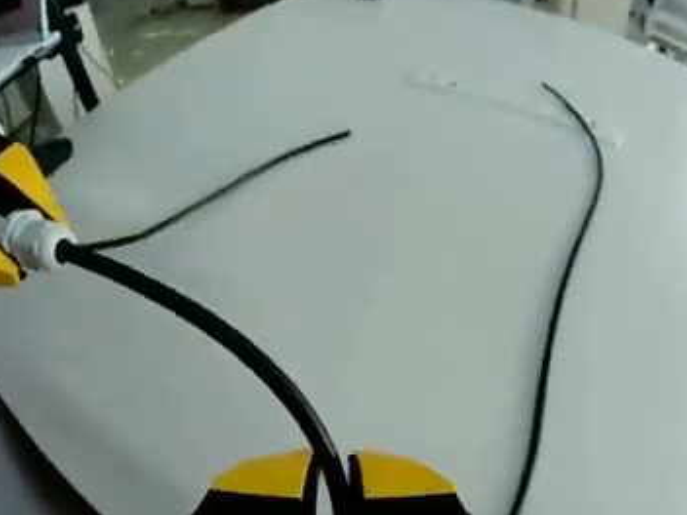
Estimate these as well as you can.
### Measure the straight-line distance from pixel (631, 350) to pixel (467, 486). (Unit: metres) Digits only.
0.168

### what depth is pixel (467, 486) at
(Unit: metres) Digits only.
0.211

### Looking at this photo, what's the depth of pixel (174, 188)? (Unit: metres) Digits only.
0.397

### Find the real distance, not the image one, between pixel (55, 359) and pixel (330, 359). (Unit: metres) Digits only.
0.223

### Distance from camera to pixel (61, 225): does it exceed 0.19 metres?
no

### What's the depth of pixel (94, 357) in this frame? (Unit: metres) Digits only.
0.271

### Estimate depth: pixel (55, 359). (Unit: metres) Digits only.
0.268

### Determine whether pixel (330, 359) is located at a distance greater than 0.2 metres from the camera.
yes

